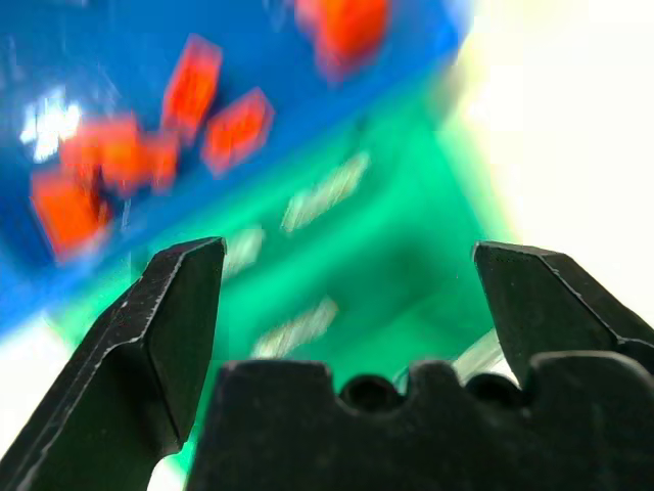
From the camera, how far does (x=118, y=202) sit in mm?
172

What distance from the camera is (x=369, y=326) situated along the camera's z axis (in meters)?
0.215

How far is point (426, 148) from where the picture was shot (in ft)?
0.682

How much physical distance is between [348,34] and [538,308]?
14.6 cm

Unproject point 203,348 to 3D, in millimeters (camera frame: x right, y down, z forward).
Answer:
(-24, 21, 82)

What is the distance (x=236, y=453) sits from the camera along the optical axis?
0.135 ft

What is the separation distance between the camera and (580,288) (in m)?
0.069

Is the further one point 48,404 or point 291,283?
point 291,283

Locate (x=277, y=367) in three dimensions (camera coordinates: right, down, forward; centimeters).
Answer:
(-0.6, 1.6, 5.2)

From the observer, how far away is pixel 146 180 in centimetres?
17.4

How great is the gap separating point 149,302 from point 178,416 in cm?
2.0

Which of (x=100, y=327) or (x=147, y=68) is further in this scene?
(x=147, y=68)

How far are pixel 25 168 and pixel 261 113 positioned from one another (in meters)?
0.102

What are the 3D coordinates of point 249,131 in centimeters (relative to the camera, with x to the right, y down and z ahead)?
(-3.2, -5.1, 18.1)

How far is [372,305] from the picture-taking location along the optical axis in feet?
0.703

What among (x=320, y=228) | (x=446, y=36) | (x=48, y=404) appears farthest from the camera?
(x=320, y=228)

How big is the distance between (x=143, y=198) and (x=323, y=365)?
5.88 inches

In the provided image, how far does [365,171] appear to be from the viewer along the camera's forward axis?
0.666 feet

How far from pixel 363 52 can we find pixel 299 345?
0.145 metres

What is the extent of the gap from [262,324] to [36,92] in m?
0.144

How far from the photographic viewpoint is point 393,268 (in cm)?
21.4

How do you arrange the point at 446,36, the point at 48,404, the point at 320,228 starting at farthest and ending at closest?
1. the point at 320,228
2. the point at 446,36
3. the point at 48,404
